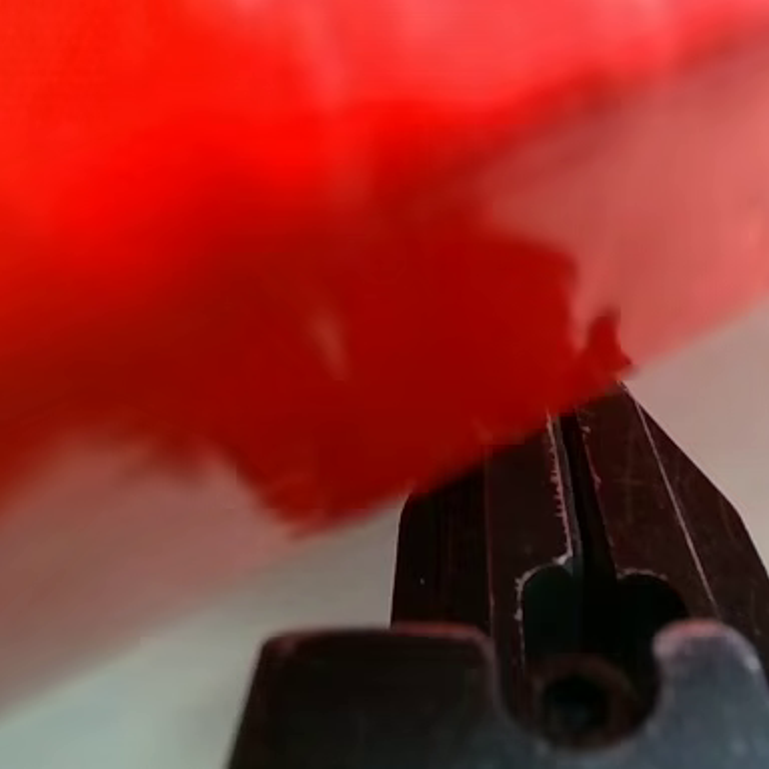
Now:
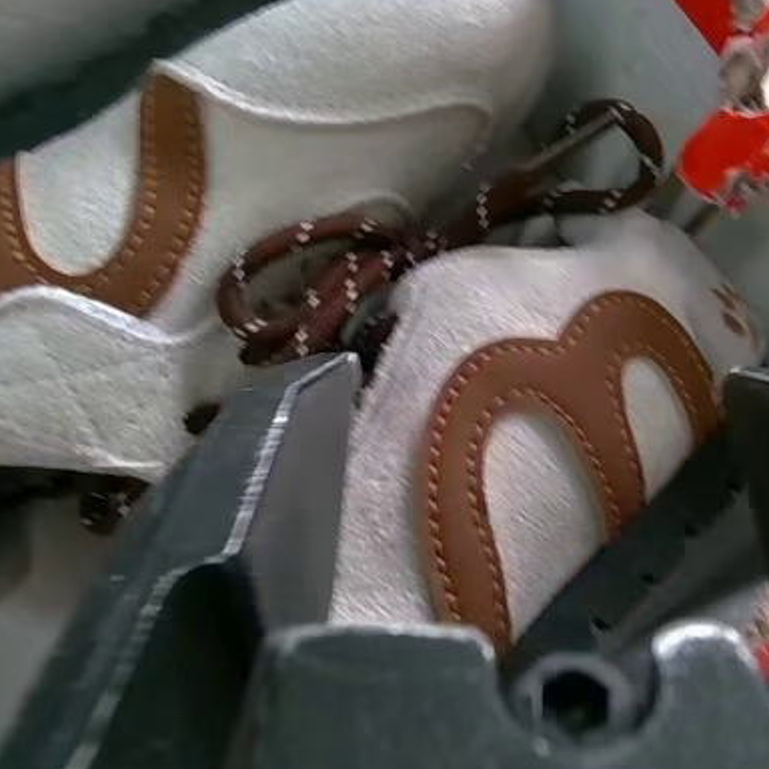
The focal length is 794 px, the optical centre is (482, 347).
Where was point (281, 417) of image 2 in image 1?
moved
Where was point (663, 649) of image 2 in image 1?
on the gripper
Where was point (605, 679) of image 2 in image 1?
on the gripper
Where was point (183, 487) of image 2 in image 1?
on the gripper
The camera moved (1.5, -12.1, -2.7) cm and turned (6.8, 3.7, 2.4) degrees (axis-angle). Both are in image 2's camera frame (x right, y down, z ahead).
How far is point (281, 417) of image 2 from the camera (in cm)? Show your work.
Match in image 1: it moved, so can't triangulate
Depth ≈ 7.7 cm
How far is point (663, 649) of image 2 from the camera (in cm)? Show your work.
Match in image 1: it moves with the camera, so can't triangulate
Depth ≈ 5.9 cm
